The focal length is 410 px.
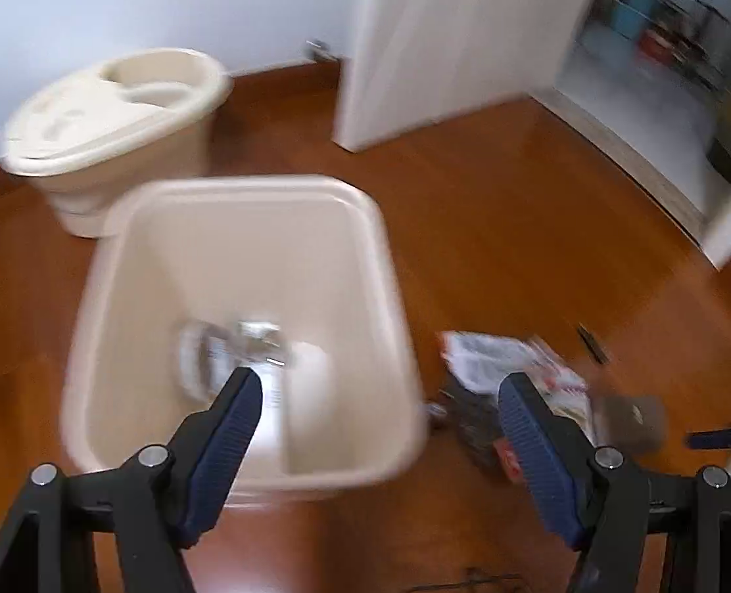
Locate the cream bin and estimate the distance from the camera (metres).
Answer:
(218, 247), 0.342 metres

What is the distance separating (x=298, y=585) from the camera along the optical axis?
1.115 feet

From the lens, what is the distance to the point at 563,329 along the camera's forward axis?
58.8cm

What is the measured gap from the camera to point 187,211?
303 millimetres

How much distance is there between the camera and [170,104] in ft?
1.895

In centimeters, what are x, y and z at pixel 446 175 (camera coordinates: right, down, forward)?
(16.2, -24.2, 77.0)

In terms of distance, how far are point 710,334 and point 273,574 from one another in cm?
92.6

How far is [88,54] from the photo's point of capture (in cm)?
49.5

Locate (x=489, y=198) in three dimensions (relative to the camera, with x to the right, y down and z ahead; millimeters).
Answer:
(243, -190, 749)

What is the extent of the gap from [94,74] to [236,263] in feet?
1.627

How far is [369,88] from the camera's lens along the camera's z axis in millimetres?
653

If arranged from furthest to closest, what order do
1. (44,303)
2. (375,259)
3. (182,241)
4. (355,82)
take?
(355,82) → (44,303) → (182,241) → (375,259)

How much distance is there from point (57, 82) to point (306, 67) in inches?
21.64

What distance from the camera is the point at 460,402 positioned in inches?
19.04

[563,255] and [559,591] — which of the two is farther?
[563,255]

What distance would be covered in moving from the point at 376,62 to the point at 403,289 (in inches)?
15.63

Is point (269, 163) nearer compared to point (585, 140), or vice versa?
point (269, 163)

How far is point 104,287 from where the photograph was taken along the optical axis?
0.759 ft
